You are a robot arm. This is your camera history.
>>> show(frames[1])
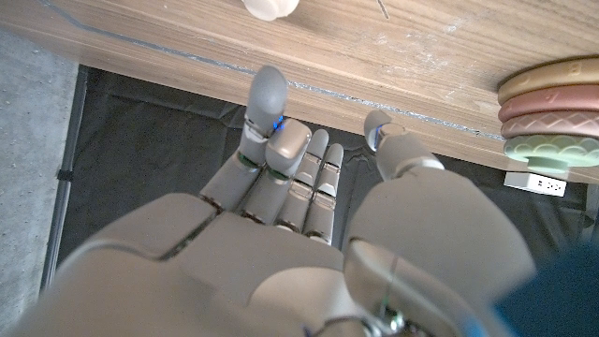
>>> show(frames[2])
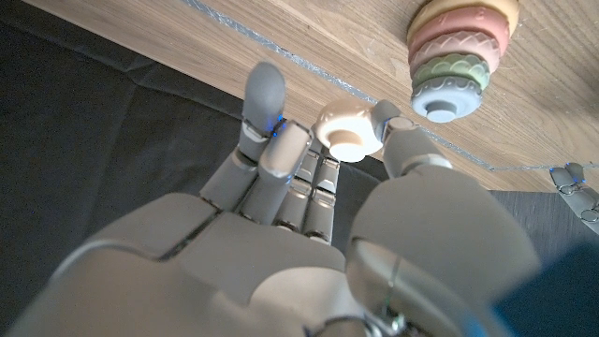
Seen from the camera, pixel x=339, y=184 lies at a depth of 66.7 cm.
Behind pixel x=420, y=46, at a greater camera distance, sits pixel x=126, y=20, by 15.6 cm.
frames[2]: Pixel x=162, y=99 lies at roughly 48.9 cm from the camera.
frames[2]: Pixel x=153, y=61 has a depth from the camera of 48.3 cm.
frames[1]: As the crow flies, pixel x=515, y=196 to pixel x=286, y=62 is 88.4 cm.
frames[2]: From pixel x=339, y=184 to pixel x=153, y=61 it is 56.6 cm.
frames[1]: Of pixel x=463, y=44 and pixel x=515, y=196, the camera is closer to pixel x=463, y=44.
